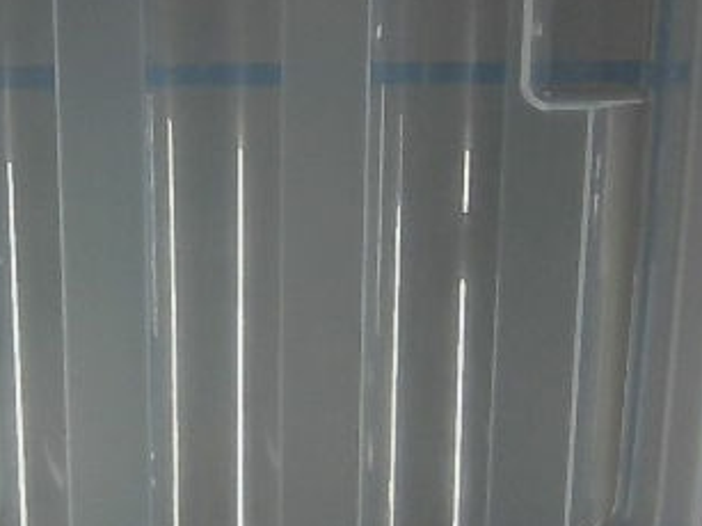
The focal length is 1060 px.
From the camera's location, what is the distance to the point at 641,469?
1.076ft

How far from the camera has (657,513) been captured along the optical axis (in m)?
0.321

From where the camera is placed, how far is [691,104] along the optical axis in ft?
0.999

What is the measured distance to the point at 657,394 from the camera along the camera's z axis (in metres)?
0.320
